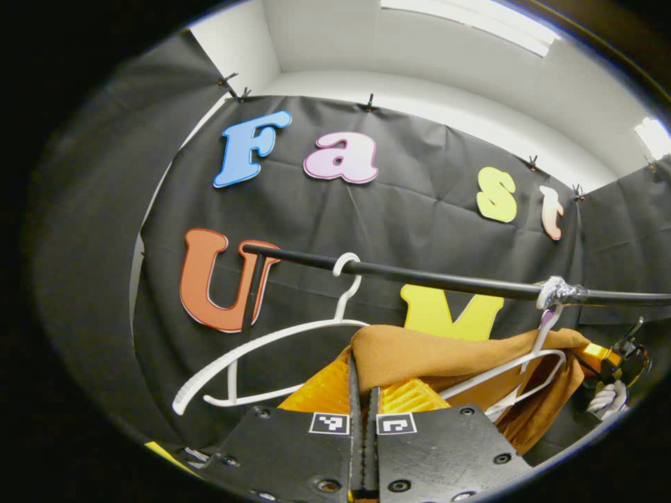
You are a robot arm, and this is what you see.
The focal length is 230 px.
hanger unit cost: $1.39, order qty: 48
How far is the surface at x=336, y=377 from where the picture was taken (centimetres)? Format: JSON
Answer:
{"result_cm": 10.5}
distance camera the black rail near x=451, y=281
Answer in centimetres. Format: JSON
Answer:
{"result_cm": 17.2}
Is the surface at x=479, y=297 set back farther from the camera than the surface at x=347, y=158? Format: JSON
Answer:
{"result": false}
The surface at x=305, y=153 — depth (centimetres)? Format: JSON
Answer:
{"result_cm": 59.5}
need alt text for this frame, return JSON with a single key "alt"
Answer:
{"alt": "Fisheye wrist view of a gripper at a clothes rail with white hangers, colorful letters on a black backdrop behind"}
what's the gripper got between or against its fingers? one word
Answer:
fabric
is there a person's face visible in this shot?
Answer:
no, none visible
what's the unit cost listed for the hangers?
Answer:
$1.39 each
